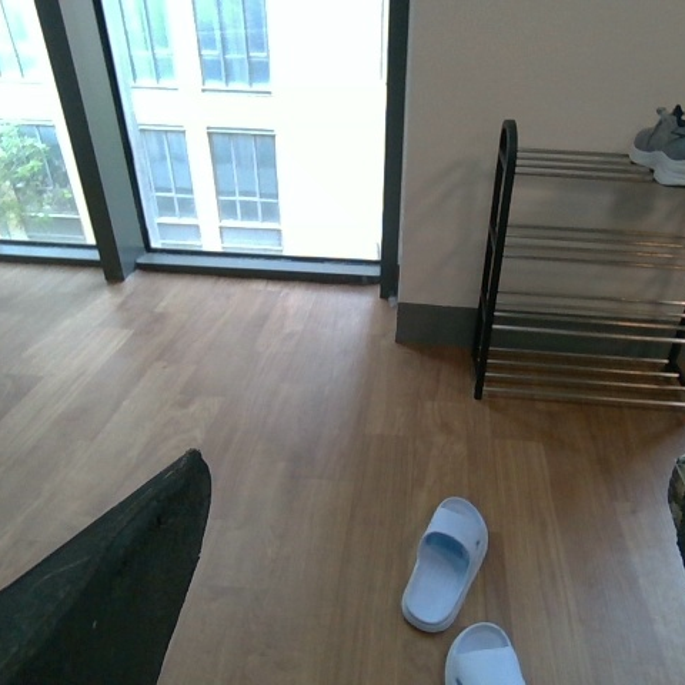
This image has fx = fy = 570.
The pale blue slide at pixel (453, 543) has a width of 79 mm.
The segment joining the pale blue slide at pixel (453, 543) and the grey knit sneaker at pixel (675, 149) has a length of 677 mm.
